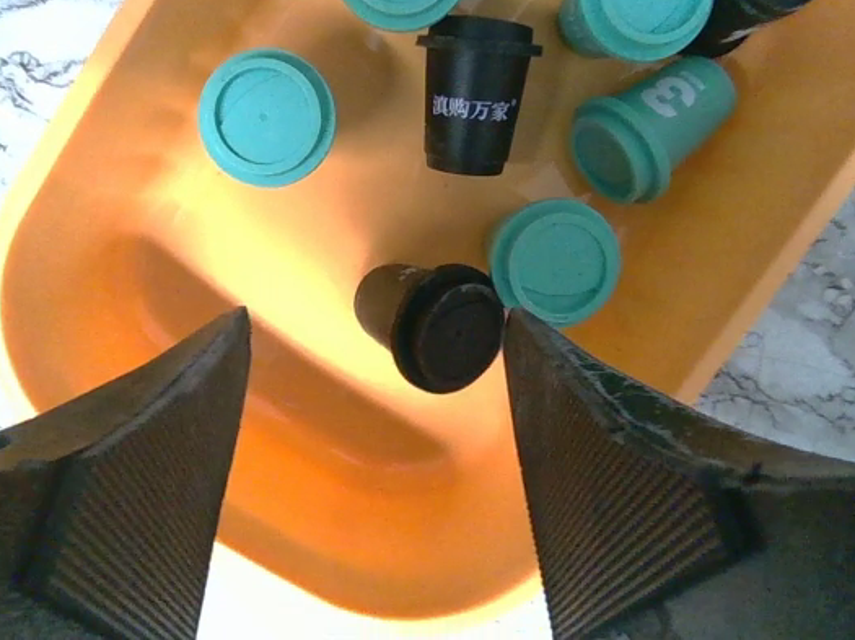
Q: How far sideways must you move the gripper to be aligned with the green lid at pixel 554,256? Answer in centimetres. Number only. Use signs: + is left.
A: -5.2
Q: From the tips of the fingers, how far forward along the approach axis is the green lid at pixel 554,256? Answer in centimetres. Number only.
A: 3.0
